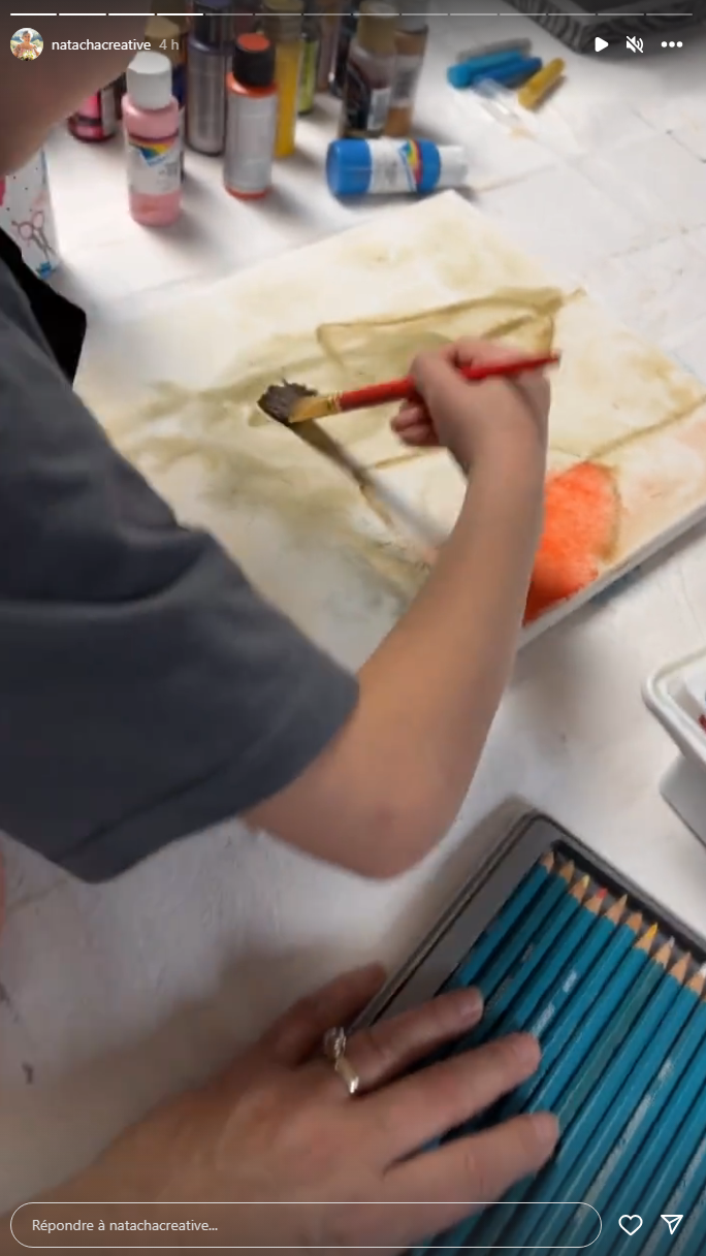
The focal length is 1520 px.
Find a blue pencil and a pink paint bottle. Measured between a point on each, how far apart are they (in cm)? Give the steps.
Blue pencil: pixel (576, 996), depth: about 53.5 cm
Pink paint bottle: pixel (152, 140), depth: about 75.5 cm
Difference in the image plane: about 41.3 cm
Depth difference = 75.5 - 53.5 = 22.0 cm
Straight-line distance = sqrt(difference in the image plane^2 + depth difference^2) = sqrt(41.3^2 + 22.0^2) = 46.8 cm
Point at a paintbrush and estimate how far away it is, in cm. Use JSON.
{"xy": [383, 393], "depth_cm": 63.9}
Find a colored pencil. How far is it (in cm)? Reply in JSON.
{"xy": [607, 1103], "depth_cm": 52.0}
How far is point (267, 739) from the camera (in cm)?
46.7
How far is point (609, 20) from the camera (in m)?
0.960
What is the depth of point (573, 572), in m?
0.649
